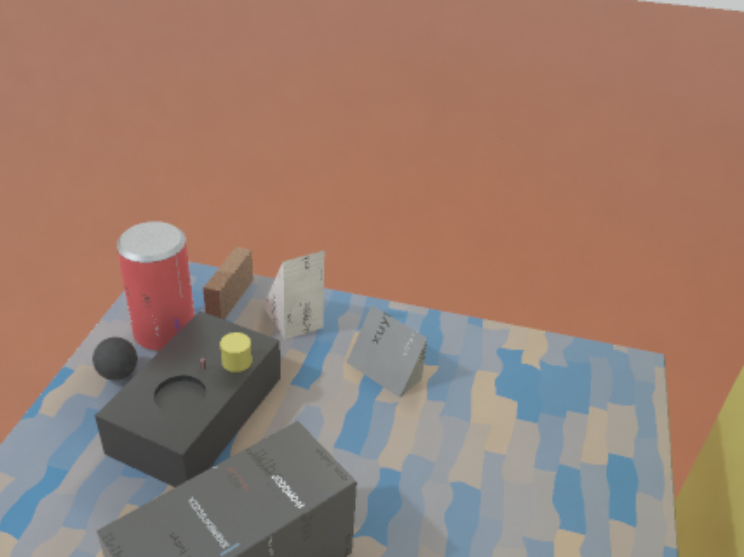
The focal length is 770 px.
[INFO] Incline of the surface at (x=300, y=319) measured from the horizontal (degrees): 90 deg
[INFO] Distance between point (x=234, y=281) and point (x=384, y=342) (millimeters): 184 millimeters
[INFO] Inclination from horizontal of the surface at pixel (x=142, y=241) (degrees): 0 deg
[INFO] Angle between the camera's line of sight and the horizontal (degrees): 37 deg
